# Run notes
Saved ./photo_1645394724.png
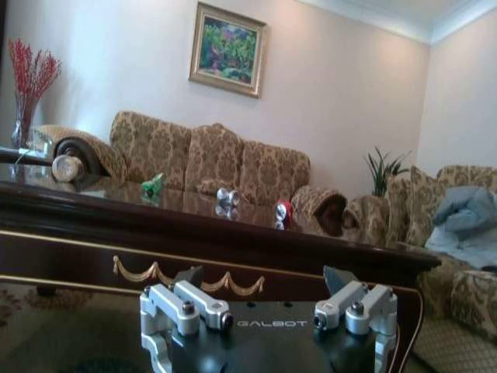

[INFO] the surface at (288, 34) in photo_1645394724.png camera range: 3.04 m
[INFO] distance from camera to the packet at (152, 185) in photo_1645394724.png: 1.07 m
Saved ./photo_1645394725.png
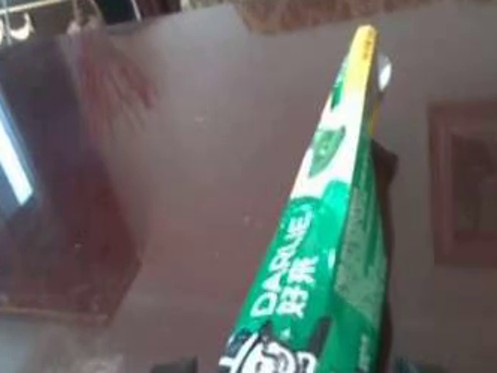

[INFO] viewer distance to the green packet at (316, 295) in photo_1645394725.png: 0.20 m
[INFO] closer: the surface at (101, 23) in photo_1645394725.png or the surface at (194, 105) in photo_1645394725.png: the surface at (194, 105) in photo_1645394725.png
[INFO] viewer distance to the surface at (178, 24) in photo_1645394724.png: 2.82 m
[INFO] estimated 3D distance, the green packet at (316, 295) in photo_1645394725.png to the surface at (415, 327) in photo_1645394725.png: 0.07 m
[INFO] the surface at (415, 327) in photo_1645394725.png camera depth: 0.24 m
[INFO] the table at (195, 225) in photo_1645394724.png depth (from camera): 0.77 m
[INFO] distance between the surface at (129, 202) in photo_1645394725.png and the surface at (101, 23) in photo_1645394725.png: 1.02 m
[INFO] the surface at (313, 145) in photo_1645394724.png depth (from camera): 3.13 m
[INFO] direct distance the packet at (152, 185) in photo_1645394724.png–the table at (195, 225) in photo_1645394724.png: 0.40 m
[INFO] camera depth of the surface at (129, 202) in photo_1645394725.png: 0.40 m
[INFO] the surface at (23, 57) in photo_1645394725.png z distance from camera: 0.73 m
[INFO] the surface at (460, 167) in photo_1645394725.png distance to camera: 0.31 m
